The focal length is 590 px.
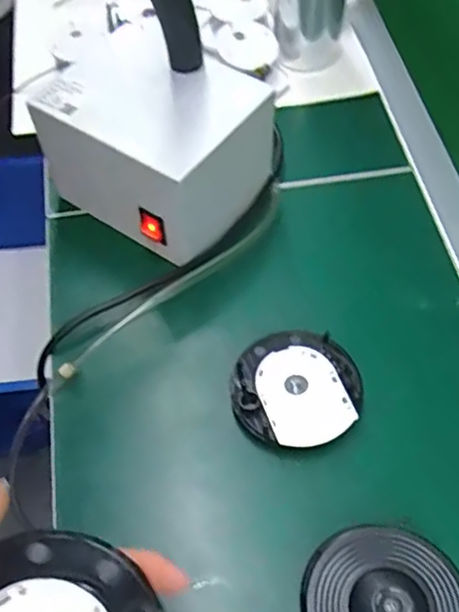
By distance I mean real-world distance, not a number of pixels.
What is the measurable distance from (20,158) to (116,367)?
0.908 m

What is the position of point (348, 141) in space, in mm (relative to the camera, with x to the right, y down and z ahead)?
(127, -174, 665)

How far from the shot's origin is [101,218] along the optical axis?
0.550m

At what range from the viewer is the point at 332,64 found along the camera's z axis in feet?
2.248

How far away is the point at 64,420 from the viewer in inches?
17.73

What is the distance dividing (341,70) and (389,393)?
380mm

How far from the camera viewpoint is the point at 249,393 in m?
0.429

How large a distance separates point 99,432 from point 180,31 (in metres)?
0.317

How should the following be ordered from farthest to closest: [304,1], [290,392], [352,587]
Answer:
[304,1]
[290,392]
[352,587]

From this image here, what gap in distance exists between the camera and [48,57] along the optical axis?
654 mm

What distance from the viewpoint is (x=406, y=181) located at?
0.573m

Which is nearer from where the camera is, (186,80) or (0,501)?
(0,501)

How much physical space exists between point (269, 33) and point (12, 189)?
789 millimetres

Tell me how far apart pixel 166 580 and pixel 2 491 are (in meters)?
0.073

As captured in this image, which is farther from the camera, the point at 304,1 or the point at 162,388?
the point at 304,1

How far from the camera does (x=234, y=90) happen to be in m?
0.495

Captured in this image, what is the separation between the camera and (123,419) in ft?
1.502

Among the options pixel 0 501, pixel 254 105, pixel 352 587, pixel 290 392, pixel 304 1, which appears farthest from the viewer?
pixel 304 1

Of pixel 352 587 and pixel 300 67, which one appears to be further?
pixel 300 67

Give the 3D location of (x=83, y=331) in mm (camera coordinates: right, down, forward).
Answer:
(-119, 22, 481)

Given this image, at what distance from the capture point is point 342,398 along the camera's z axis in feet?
1.410

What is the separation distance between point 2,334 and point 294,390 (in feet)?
3.697

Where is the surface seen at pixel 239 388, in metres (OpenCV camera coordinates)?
(0.008, 0.061, 0.428)
